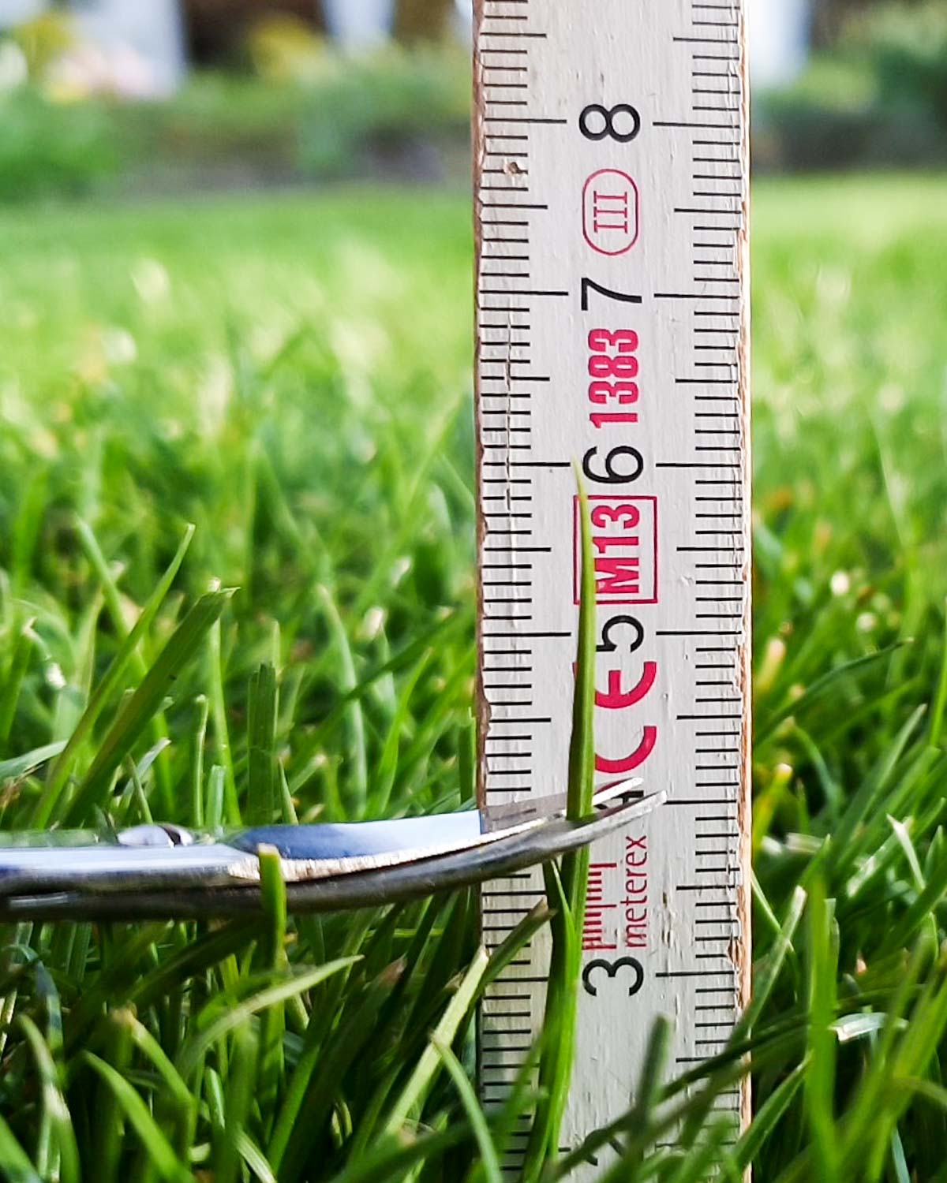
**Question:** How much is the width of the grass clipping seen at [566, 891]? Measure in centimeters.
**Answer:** Roughly 0.2 centimeters.

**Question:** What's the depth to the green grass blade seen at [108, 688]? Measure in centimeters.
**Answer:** Roughly 14.1 centimeters.

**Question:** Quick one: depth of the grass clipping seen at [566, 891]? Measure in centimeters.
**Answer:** Roughly 12.6 centimeters.

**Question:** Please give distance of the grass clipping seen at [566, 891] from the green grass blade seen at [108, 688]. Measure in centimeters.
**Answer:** Roughly 3.6 centimeters.

